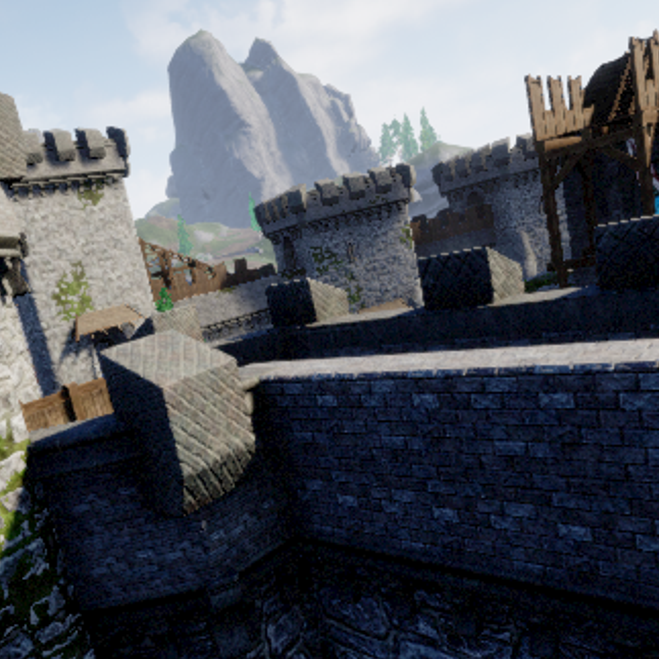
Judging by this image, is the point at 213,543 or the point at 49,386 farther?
the point at 49,386

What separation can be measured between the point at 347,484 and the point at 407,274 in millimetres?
53419

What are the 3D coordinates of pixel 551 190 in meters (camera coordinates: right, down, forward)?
(7.46, -4.68, 25.30)

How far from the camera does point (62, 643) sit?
26.8 ft

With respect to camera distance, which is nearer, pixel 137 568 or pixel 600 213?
pixel 137 568

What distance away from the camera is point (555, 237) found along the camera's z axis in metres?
25.5

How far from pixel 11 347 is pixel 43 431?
5.76 metres

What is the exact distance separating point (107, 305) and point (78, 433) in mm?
39346

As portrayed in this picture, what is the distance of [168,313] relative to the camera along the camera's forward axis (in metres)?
14.4

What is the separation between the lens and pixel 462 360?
8.30 m

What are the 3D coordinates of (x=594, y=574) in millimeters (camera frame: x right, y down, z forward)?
(2779, 2683, 7439)

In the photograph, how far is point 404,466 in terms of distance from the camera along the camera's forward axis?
8593mm

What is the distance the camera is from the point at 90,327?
1711 inches

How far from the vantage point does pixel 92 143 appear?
44562 mm

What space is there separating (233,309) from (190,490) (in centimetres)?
4807

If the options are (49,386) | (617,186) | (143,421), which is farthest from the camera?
(49,386)

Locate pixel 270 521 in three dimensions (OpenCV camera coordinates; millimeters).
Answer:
(-948, 2964, 9763)

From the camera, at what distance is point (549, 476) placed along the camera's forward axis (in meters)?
7.49

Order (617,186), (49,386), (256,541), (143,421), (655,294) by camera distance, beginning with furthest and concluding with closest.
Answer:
(49,386), (617,186), (655,294), (256,541), (143,421)

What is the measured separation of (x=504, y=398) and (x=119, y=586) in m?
5.74

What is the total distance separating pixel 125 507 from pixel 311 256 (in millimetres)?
50585

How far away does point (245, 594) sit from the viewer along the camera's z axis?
939 cm

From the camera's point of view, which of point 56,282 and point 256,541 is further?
point 56,282
